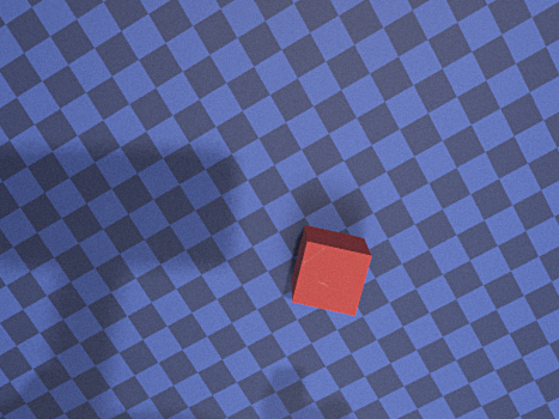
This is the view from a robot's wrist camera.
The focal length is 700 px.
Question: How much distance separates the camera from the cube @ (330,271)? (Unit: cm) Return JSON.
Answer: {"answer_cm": 23.5}

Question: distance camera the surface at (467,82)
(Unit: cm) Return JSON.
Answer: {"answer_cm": 24.3}

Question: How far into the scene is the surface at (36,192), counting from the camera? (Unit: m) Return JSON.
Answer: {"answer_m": 0.252}

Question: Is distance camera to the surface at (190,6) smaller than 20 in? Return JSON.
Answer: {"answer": true}

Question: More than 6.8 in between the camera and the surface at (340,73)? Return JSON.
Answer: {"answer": true}

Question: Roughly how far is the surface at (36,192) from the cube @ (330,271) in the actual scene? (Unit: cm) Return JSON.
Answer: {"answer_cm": 11.1}

